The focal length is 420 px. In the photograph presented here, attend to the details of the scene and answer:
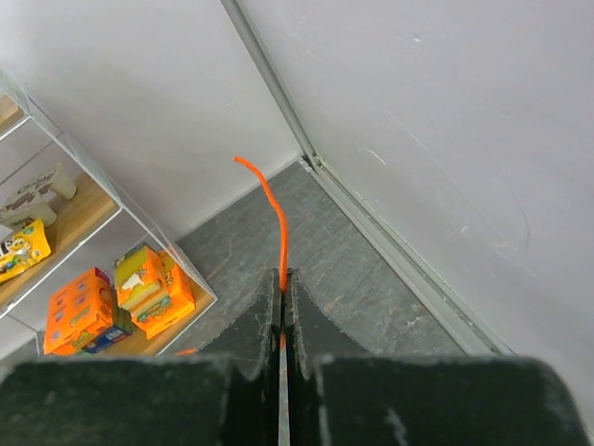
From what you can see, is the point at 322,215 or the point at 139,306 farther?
the point at 322,215

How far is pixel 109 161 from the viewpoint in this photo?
777 mm

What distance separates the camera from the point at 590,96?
186 millimetres

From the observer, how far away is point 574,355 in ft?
1.154

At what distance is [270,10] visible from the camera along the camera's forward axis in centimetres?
56.4

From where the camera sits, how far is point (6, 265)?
0.546 meters

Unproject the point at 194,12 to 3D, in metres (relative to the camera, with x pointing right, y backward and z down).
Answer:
(-0.175, -0.704, -0.360)

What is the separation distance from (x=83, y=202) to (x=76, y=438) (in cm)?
66.0

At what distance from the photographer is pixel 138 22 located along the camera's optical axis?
681 millimetres

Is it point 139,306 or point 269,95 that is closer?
point 139,306

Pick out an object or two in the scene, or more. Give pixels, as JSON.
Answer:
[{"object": "orange cable", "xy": [283, 247]}]

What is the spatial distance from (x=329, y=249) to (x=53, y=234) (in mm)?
420

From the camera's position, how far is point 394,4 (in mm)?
283

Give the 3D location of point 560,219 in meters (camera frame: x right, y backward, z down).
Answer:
(0.164, -0.259, -0.002)

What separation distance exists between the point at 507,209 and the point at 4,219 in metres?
0.656

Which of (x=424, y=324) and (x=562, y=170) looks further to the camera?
(x=424, y=324)

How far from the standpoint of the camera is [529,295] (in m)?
0.359

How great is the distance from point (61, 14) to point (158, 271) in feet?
1.426
